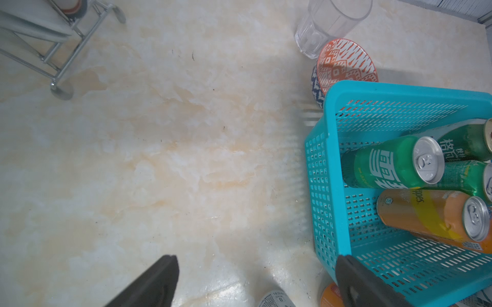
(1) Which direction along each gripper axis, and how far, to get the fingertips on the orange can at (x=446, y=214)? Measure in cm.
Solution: right by 25.3 cm; down by 7.0 cm; forward by 10.7 cm
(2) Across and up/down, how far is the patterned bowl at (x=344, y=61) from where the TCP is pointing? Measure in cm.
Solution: right by 15.0 cm; up by 9.7 cm
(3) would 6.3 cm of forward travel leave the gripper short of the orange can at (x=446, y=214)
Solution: yes
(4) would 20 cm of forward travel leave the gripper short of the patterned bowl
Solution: yes
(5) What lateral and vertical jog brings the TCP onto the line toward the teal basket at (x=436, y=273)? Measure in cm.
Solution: right by 26.9 cm; down by 16.0 cm
